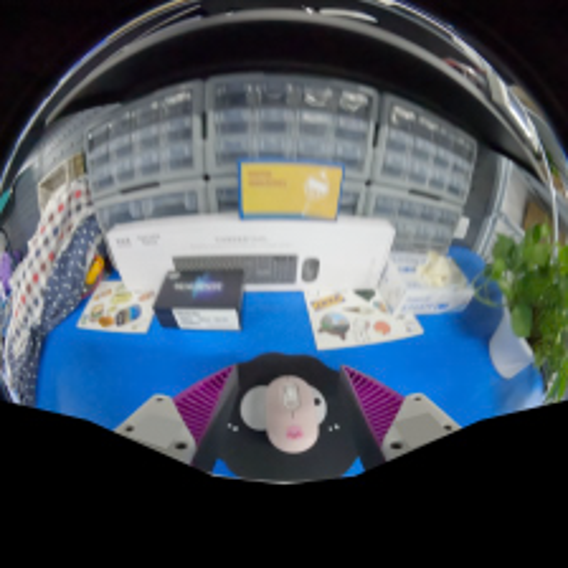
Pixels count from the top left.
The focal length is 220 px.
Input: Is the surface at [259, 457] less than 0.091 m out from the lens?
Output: no
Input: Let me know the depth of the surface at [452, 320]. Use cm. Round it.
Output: It's roughly 37 cm from the lens.
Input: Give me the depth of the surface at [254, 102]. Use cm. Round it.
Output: Roughly 26 cm from the viewpoint.
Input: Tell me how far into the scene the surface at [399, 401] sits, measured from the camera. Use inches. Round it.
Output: It's about 4 in away.
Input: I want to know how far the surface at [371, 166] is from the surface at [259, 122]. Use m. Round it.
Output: Approximately 0.21 m.
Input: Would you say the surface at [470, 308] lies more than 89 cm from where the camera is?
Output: no
